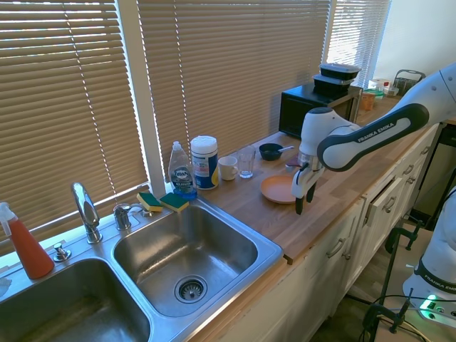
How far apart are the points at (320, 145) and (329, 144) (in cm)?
3.0
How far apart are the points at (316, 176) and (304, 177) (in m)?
0.119
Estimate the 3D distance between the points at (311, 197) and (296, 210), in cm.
9.0
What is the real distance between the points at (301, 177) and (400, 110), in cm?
30.9
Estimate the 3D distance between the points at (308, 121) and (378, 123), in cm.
19.9
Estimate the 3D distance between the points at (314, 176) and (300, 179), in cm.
10.0
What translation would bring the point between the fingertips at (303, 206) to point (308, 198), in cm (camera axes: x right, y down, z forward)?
2.2, -2.5, 2.4
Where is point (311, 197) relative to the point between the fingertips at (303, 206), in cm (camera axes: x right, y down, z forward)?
2.9, -3.1, 1.5
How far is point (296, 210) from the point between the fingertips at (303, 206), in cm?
5.0
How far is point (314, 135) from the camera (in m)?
0.816
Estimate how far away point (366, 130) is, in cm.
67.8
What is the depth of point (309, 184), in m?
0.905
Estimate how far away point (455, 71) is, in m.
0.595
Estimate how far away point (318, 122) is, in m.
0.800
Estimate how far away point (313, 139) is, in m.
0.823
